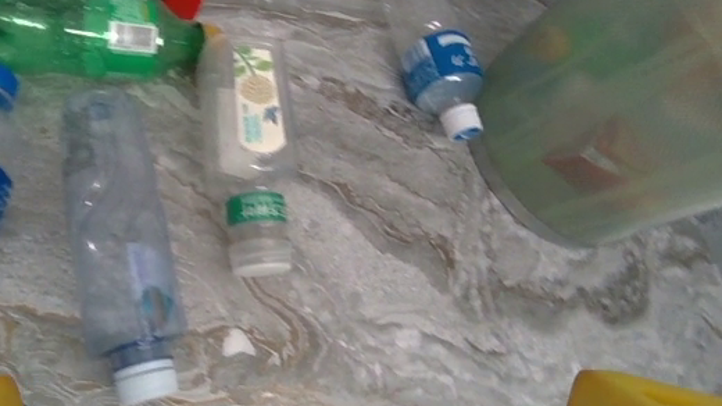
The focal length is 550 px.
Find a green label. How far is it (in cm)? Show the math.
Position in the image: (254, 206)
Edge pixels: (227, 210), (285, 205)
Apparent span = sqrt((285 - 227)**2 + (210 - 205)**2) = 58 px
True span ~ 3.8 cm
Distance = focal length * true span / apparent span = 550 * 3.8 / 58 = 36.0 cm
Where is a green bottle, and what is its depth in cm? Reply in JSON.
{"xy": [90, 31], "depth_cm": 33.7}
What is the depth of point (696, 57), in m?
0.336
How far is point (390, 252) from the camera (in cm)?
43.0
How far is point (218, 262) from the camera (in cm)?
36.8
